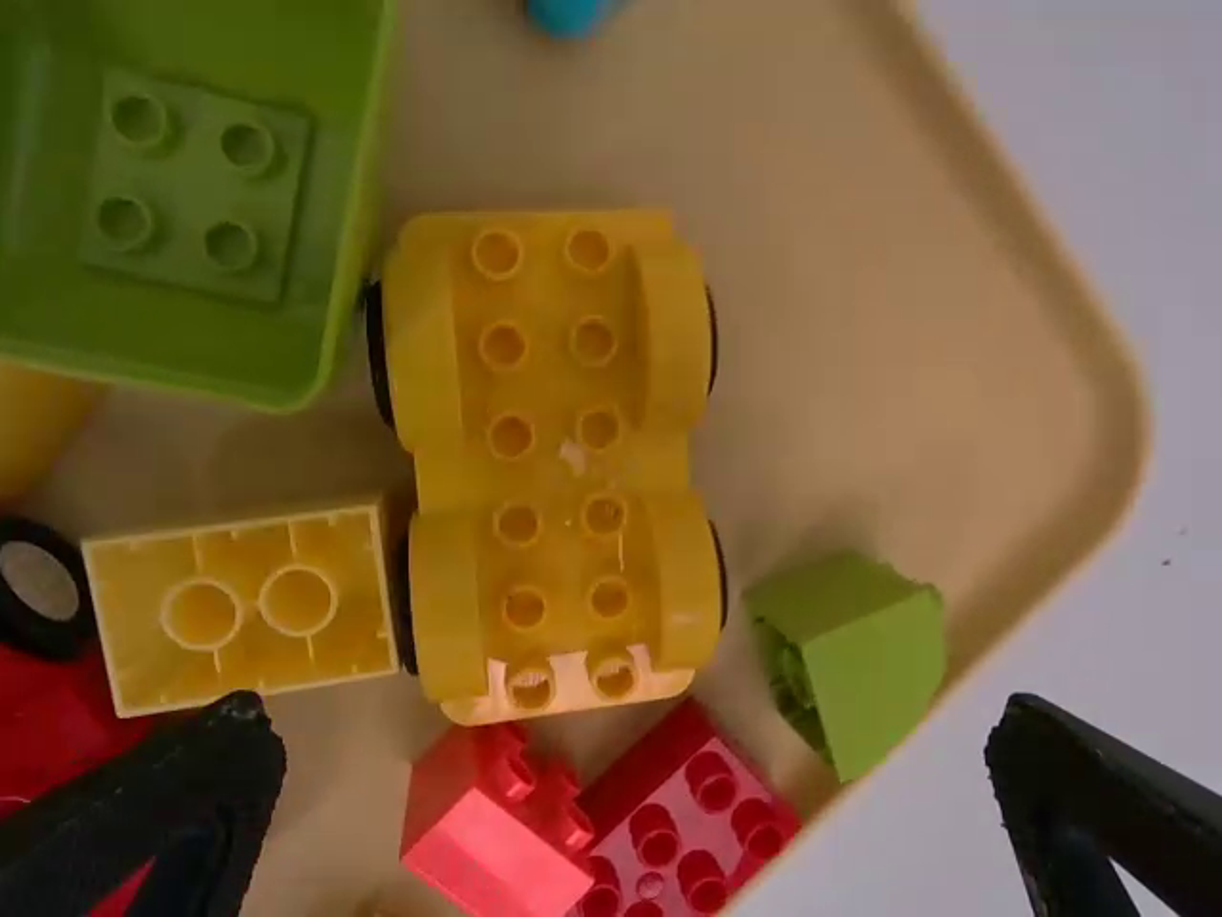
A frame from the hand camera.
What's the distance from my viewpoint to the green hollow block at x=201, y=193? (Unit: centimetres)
12.4 centimetres.
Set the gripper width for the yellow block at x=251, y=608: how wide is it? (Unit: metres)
0.031 metres.
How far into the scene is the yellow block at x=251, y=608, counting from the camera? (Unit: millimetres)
134 millimetres.
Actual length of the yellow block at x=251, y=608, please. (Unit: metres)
0.048 metres.
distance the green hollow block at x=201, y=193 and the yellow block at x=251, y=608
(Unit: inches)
2.8 inches.
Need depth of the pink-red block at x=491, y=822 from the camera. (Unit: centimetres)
13.6 centimetres.
